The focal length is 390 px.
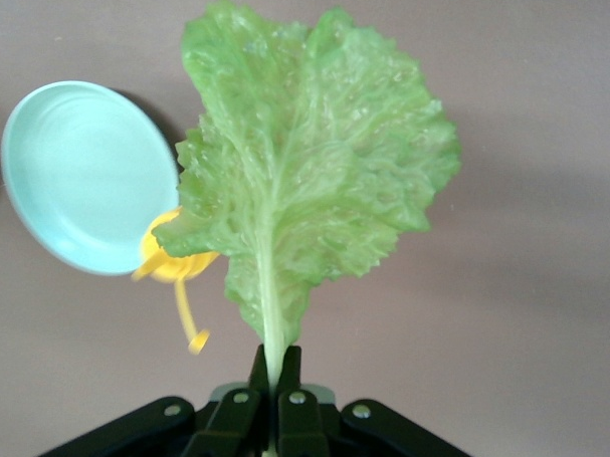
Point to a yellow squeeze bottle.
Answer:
(168,260)

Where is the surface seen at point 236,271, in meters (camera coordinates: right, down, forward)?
(-0.031, 0.020, 0.179)

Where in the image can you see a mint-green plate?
(83, 176)

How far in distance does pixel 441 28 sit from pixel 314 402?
1.011ft

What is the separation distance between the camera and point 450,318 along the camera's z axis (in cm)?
39.0

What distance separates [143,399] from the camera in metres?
0.51

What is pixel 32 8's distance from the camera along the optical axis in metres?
0.37

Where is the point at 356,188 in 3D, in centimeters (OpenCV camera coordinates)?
(2.1, -1.6, 15.8)

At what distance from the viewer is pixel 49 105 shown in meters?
0.38

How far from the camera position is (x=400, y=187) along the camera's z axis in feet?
0.51

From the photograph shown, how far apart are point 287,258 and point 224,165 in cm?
4.9

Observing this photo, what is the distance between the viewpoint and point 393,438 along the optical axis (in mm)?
97

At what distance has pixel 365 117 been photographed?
0.512ft

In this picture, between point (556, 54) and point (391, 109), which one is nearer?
point (391, 109)

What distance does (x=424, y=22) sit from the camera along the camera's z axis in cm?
31.1

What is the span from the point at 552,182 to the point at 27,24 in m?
0.51

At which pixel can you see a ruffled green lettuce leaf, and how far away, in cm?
(305, 176), 16.1 cm

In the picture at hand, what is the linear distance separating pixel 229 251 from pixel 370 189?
0.07 meters

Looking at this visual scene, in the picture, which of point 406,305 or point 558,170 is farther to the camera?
point 406,305
